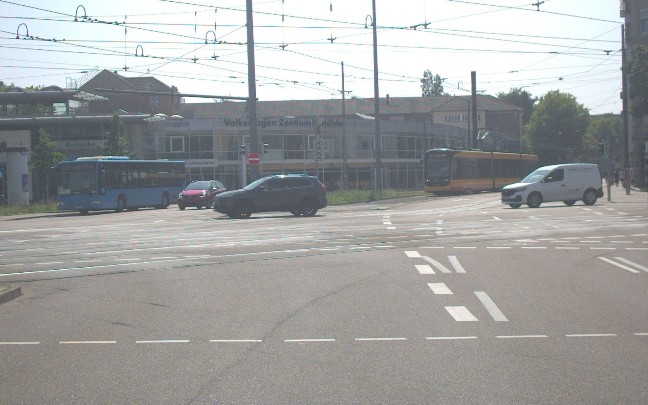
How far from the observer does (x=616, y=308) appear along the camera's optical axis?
1402cm

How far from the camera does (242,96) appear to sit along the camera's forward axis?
5585cm

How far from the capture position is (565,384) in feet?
29.0

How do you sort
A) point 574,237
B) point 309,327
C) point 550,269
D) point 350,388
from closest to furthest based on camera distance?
point 350,388
point 309,327
point 550,269
point 574,237

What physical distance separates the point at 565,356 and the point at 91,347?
4.33m

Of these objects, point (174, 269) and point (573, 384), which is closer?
point (573, 384)

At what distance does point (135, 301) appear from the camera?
14651 millimetres

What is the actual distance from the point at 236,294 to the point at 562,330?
519cm

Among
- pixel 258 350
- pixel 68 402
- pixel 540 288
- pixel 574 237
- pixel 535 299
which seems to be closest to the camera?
pixel 68 402

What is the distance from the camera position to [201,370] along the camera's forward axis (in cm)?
933

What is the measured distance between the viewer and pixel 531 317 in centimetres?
1300

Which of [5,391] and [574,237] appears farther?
[574,237]

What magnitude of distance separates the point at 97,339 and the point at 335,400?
3.91 m

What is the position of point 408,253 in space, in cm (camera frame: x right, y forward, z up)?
(166, 2224, -106)

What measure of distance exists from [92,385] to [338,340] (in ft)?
10.3

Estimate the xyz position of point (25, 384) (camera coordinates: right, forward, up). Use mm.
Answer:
(-2247, 8763, -1404)

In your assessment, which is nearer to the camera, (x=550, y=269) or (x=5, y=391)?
(x=5, y=391)

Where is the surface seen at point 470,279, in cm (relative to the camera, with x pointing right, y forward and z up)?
(227, 1765, -123)

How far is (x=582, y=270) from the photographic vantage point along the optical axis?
18976 millimetres

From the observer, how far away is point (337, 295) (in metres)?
15.5

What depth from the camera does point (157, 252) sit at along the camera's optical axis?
24.1m

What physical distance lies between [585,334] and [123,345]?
4.65 metres

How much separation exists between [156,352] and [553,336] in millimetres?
3934
